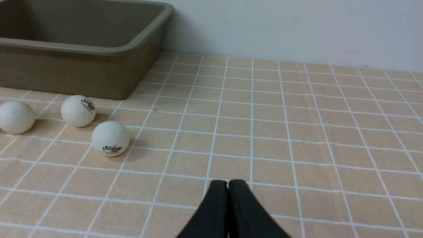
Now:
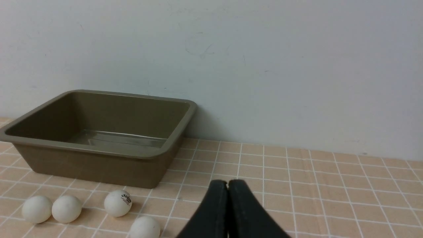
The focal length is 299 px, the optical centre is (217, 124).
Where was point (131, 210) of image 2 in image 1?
[96, 120]
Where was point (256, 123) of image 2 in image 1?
[244, 31]
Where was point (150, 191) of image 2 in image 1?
[120, 102]
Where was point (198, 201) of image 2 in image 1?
[176, 112]
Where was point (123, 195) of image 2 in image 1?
[83, 101]
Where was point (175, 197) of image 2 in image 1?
[150, 108]
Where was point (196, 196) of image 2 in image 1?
[174, 107]
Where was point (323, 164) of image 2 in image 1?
[319, 76]
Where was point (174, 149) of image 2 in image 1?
[148, 58]
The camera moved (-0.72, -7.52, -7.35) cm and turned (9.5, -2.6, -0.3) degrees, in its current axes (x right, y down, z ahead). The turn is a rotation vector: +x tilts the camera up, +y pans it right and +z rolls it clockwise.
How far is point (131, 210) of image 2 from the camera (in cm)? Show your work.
Same point in image 1: (96, 120)
Lens distortion: small
Corrected for the turn = (96, 120) rotated by (-9.5, 2.6, 0.3) degrees = (110, 169)
Disparity in y = 169 - 210 = -41 px
Pixels from centre = 169 - 124 = 45 px
Depth = (focal length · move down - pixels from centre · move ahead) / disparity = (299 · (-7.52) - 45 · (-7.35)) / (-41) = (-2248.48 - (-330.75)) / (-41) = -1917.73 / (-41) = 46.8 cm
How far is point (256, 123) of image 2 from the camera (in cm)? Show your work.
Same point in image 1: (244, 31)
Lens distortion: small
Corrected for the turn = (244, 31) rotated by (-9.5, 2.6, 0.3) degrees = (257, 83)
Disparity in y = 83 - 123 = -40 px
Pixels from centre = 83 - 124 = -41 px
Depth = (focal length · move down - pixels from centre · move ahead) / disparity = (299 · (-7.52) - (-41) · (-7.35)) / (-40) = (-2248.48 - 301.35) / (-40) = -2549.83 / (-40) = 63.7 cm
